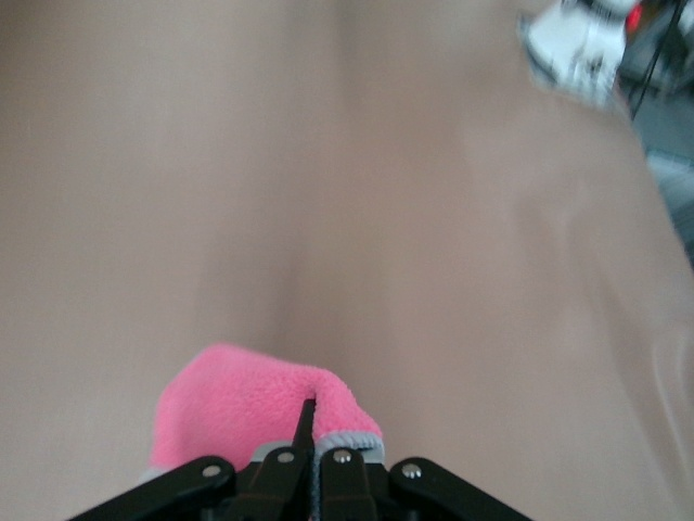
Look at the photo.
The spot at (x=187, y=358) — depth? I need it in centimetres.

Estimated at 42.4 centimetres.

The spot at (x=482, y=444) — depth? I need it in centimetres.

Estimated at 49.6 centimetres.

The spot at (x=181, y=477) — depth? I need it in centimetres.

Estimated at 10.6 centimetres.

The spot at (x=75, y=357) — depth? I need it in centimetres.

Estimated at 39.1 centimetres.

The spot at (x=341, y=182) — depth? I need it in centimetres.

Estimated at 58.3 centimetres.

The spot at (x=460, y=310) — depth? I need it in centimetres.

Estimated at 56.4 centimetres.

